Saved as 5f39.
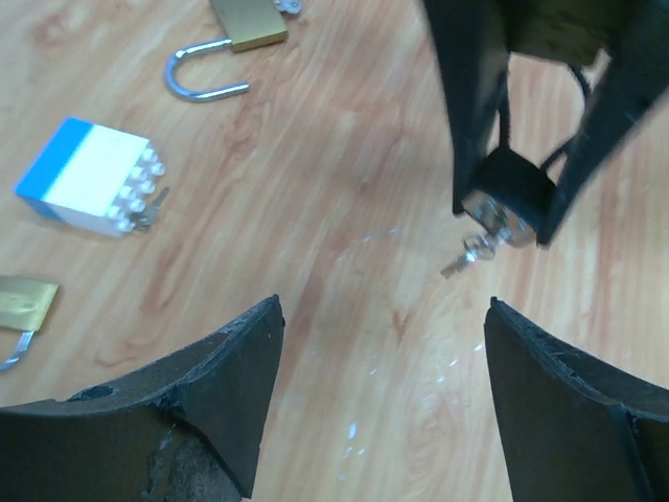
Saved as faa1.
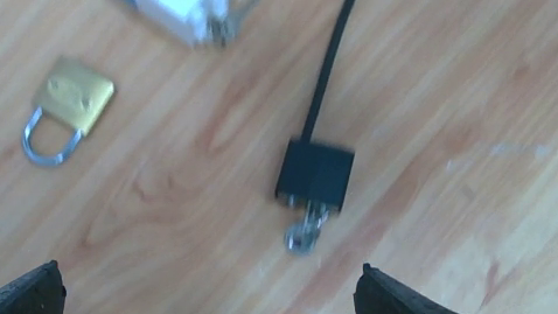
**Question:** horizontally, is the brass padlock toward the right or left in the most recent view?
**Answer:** left

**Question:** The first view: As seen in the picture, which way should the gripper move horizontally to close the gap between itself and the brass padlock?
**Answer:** left

